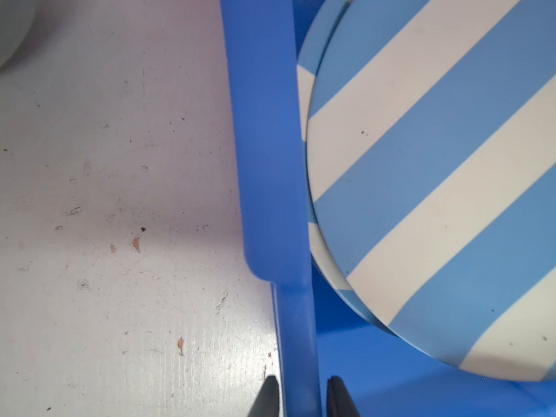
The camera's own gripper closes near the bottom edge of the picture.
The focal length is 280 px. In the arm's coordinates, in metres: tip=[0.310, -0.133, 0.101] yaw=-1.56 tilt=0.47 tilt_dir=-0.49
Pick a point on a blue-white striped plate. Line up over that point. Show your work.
Blue-white striped plate: at (504, 181)
Going straight down, the gripper lands at: (301, 396)
Gap right in the image: about 0.094 m
Gap up in the image: about 0.072 m
Image right, in the arm's axes = (cos(yaw), sin(yaw)) = (cos(-1.56), sin(-1.56)) = (0.011, -1.000)
Image up, in the arm's axes = (-sin(yaw), cos(yaw)) = (1.000, 0.011)
Move = gap right * image right + gap up * image up = 0.094 * (0.011, -1.000) + 0.072 * (1.000, 0.011) = (0.073, -0.093) m
Target = tip + move = (0.310, -0.133) + (0.073, -0.093) = (0.383, -0.226) m
Distance to move = sqrt(0.073^2 + (-0.093)^2) = 0.118 m
Lined up before the move (within 0.02 m)? 0.118 >= 0.02, so no
